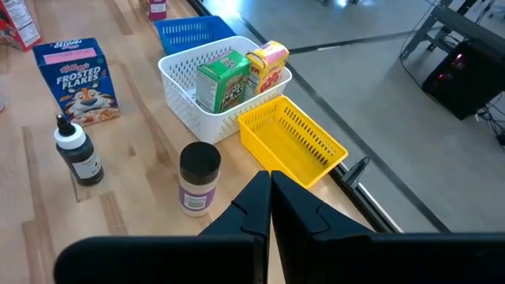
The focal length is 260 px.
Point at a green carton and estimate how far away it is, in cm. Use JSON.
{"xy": [222, 74], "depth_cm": 34.4}
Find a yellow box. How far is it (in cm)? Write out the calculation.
Location: (267, 58)
Opposite edges: (266, 90), (267, 42)
Span in the image = sqrt((267 - 266)^2 + (90 - 42)^2) = 48 px
True span: about 7.3 cm
Depth = focal length * true span / span in the image = 260 * 7.3 / 48 = 39.5 cm
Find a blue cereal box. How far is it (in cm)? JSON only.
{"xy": [71, 59], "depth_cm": 31.2}
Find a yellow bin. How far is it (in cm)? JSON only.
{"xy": [285, 139], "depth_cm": 46.5}
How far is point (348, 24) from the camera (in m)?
2.787
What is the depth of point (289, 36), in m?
2.372
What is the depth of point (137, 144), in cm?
39.8
